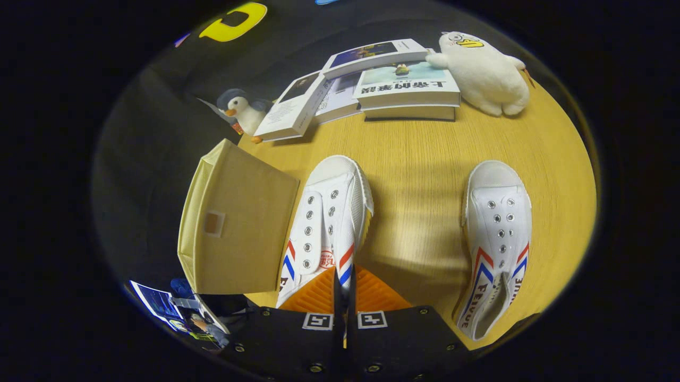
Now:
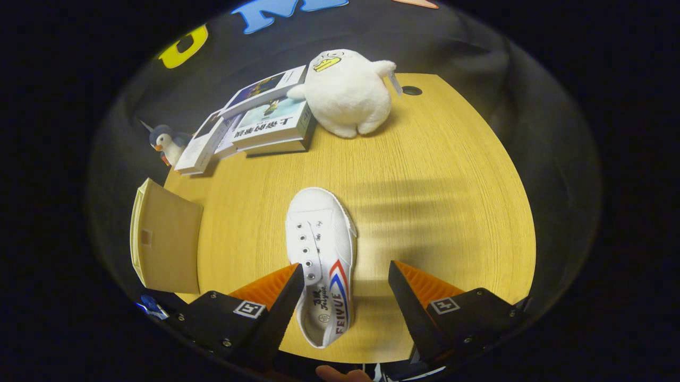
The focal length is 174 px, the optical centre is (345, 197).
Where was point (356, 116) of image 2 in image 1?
[510, 97]
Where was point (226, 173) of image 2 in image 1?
[336, 138]
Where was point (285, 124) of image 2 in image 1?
[440, 86]
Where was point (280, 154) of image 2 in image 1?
[419, 121]
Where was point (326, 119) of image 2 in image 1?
[479, 92]
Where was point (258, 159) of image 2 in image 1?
[387, 124]
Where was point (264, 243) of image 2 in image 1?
[414, 227]
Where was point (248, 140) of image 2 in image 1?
[384, 97]
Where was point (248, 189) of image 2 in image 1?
[381, 157]
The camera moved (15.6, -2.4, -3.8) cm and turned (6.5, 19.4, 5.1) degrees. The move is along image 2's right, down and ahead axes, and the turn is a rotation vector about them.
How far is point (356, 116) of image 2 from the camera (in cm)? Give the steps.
In image 1: (510, 97)
Lens distortion: too large to triangulate
Depth ~ 25.5 cm
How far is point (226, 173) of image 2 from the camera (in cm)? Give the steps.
In image 1: (336, 138)
Lens distortion: too large to triangulate
Depth ~ 35.9 cm
